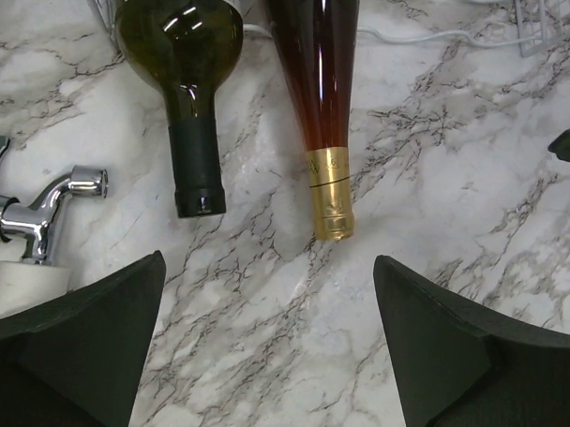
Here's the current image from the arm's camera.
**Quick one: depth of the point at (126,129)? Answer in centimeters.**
25.6 centimeters

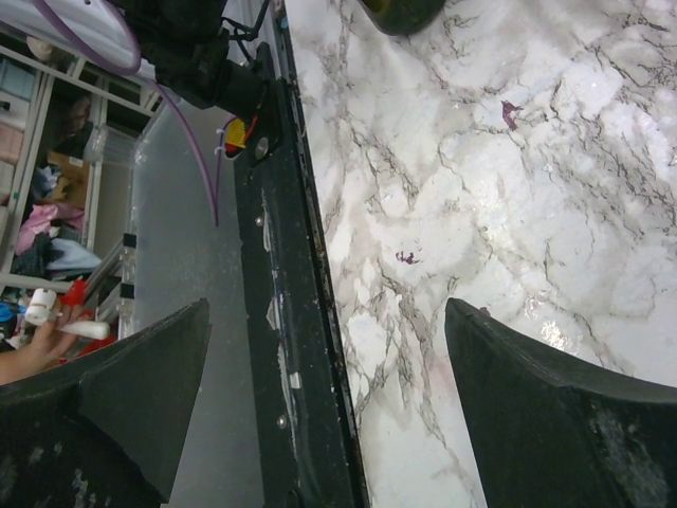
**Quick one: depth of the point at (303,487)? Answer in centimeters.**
37.7 centimeters

